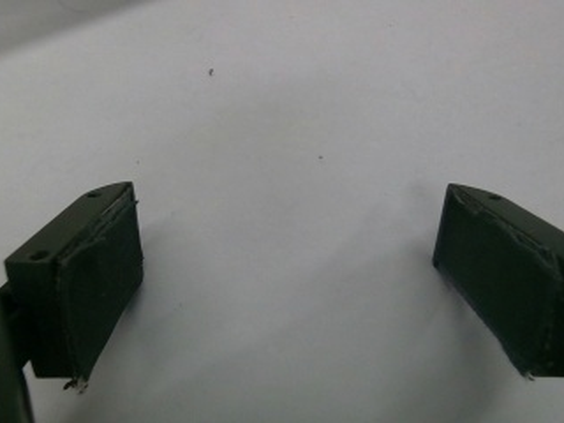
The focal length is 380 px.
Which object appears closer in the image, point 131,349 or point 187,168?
point 131,349

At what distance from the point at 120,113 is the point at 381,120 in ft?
0.279

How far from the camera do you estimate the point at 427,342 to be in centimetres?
9.6

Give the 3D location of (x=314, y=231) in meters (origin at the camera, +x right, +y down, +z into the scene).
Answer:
(0.009, 0.006, 0.107)

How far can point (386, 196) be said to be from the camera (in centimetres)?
11.4

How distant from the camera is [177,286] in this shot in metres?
0.098

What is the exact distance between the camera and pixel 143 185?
0.110 meters

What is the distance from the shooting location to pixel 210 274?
10.0 cm

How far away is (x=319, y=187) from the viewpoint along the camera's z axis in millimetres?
114

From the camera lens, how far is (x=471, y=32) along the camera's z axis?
148 mm

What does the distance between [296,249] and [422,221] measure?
3.7cm

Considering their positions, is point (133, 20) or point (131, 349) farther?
point (133, 20)

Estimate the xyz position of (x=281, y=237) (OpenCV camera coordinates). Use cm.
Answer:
(0.0, 0.7, 10.6)

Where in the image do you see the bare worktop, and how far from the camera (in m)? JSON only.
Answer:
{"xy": [288, 106], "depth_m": 0.126}

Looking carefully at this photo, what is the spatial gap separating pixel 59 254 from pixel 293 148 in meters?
0.076

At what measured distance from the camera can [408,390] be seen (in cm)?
9.1

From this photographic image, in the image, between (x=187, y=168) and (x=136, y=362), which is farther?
(x=187, y=168)

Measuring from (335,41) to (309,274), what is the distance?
90mm
